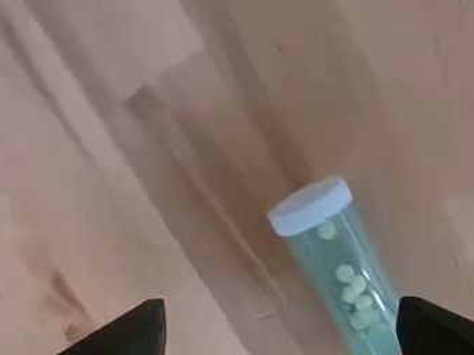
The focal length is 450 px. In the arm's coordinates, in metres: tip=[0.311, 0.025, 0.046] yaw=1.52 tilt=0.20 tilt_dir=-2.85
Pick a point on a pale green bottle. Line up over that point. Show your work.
Pale green bottle: pixel (345, 278)
Where the gripper would land: (285, 263)
Gap right in the image ≈ 0.022 m
Gap up in the image ≈ -0.005 m
Image right, in the arm's axes = (cos(yaw), sin(yaw)) = (cos(1.52), sin(1.52)) = (0.051, 0.999)
Image up, in the arm's axes = (-sin(yaw), cos(yaw)) = (-0.999, 0.051)
Move = gap right × image right + gap up × image up = 0.022 × (0.051, 0.999) + (-0.005) × (-0.999, 0.051) = (0.006, 0.022) m
Target = tip + move = (0.311, 0.025) + (0.006, 0.022) = (0.317, 0.047) m
Length of the move = √(0.006² + 0.022²) = 0.023 m
Lined up to begin with (within 0.02 m)? 0.023 ≥ 0.02, so no
